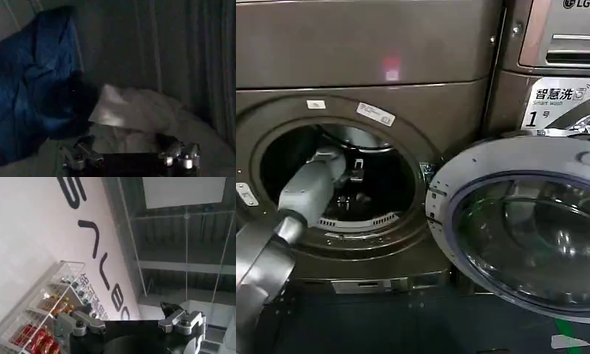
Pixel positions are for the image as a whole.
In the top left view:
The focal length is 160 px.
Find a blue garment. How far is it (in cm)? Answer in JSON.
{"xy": [24, 96], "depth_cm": 31.4}
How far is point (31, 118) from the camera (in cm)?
31.3
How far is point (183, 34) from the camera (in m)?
0.217
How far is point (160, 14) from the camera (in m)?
0.219
